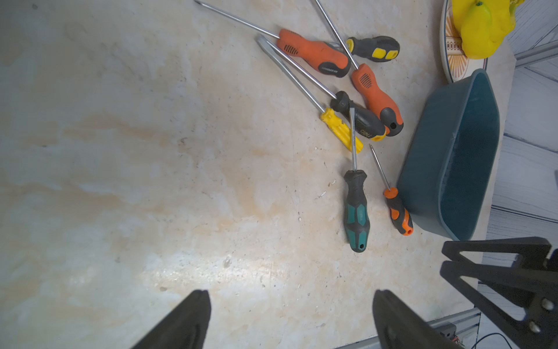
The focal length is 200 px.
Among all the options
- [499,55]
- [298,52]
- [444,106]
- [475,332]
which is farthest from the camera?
[475,332]

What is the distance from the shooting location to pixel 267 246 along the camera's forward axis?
204 millimetres

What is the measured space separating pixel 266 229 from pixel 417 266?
334mm

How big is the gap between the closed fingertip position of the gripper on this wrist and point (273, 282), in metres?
0.127

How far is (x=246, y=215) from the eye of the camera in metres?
0.190

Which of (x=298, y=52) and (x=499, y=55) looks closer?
(x=298, y=52)

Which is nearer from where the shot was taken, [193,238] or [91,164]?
[91,164]

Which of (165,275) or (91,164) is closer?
(91,164)

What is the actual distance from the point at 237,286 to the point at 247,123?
0.147m

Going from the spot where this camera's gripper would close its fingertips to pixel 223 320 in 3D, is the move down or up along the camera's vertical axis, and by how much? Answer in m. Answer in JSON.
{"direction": "down", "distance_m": 0.072}

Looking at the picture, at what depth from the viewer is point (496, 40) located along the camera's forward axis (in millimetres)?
354

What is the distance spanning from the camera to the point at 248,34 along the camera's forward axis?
17.8 cm

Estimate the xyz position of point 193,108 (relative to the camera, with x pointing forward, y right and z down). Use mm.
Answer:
(160, -75, -57)

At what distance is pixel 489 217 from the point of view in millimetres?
596

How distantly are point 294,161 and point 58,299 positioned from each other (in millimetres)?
204

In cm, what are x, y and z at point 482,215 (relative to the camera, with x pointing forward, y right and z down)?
(54.6, 55.4, 8.4)

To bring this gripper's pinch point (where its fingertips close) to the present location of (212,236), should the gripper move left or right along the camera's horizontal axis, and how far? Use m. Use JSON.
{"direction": "left", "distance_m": 0.065}

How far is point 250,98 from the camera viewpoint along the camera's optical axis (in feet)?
0.603

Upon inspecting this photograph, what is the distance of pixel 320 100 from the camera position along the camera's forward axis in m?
0.227

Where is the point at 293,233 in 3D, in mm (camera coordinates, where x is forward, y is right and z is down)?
(220, 10, 53)

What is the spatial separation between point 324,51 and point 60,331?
0.971 ft

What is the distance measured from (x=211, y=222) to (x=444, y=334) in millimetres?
534

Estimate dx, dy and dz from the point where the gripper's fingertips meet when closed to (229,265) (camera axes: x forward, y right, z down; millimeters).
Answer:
(90, -52, 22)

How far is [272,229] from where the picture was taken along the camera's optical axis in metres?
0.206

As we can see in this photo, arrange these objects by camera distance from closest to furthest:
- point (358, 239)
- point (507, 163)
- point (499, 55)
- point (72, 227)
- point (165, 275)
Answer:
point (72, 227) < point (165, 275) < point (358, 239) < point (499, 55) < point (507, 163)

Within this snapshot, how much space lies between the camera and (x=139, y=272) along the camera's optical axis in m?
0.149

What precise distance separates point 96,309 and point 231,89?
187 millimetres
